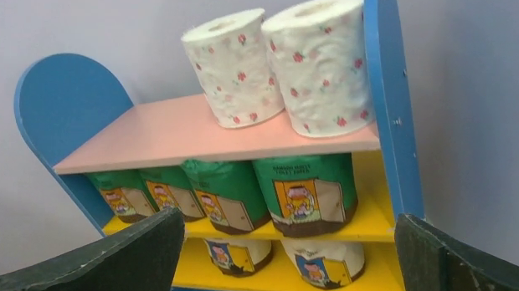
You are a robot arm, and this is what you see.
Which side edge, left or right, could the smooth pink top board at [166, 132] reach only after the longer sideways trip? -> right
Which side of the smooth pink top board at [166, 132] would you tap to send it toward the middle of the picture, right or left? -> left
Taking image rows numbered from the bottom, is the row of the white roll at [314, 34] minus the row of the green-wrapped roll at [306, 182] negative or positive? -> positive
